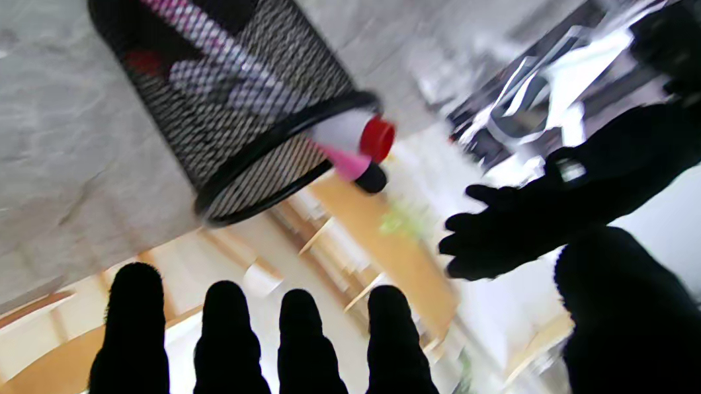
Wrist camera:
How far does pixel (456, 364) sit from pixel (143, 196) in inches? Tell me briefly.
~20.4 inches
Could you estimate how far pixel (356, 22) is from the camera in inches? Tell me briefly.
10.7 inches.
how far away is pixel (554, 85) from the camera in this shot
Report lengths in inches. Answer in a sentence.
Pixel (554, 85) sits about 65.1 inches away.
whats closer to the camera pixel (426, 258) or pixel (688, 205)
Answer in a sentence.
Pixel (426, 258) is nearer.
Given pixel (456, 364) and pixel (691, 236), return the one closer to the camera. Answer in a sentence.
I'd say pixel (456, 364).
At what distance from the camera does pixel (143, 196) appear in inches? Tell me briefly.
About 12.4 inches.
